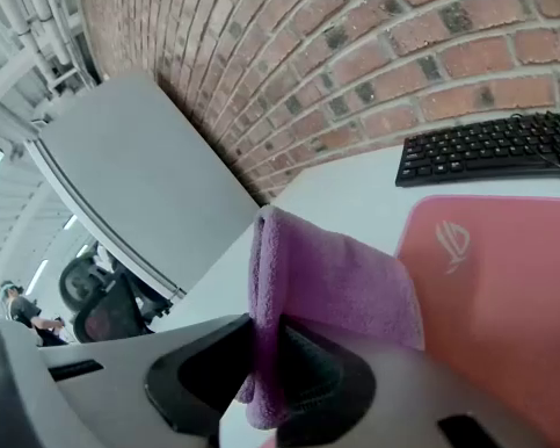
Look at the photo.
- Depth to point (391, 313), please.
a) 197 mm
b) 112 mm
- b
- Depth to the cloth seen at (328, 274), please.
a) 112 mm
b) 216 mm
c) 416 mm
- a
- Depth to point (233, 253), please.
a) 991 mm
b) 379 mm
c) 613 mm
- b
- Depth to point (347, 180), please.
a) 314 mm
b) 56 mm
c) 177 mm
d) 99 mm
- a
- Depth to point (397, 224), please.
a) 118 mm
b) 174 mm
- b
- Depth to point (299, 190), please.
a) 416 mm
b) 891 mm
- a
